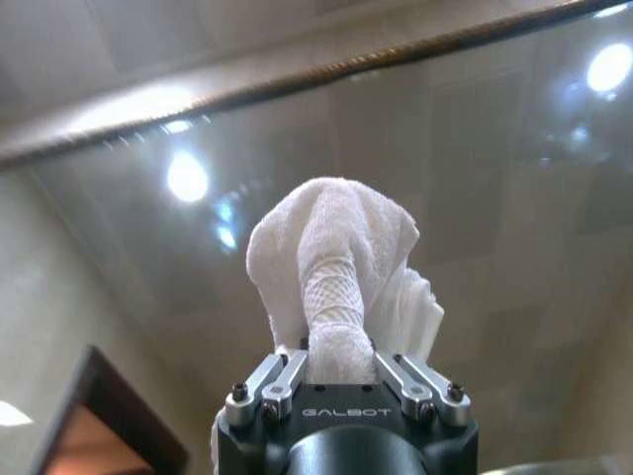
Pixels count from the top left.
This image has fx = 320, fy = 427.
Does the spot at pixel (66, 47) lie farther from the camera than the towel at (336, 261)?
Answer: Yes
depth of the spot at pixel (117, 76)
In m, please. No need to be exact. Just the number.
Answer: 0.94
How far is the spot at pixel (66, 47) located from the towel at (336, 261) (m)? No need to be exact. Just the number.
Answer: 1.12
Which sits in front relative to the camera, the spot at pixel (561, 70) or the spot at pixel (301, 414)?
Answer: spot at pixel (301, 414)
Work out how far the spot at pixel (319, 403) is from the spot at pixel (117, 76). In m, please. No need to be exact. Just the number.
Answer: 1.11
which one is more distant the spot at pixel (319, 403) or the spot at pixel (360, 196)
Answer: spot at pixel (360, 196)
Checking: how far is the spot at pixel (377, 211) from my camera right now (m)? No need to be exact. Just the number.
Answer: 0.21
